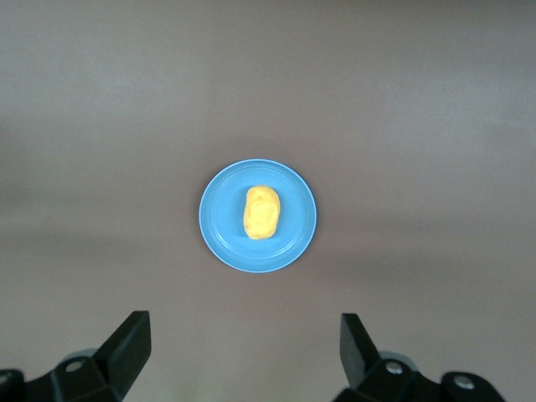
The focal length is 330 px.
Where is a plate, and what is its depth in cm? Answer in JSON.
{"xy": [222, 205], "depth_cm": 56.0}
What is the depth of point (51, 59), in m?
0.515
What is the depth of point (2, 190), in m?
0.554
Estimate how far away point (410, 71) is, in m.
0.525
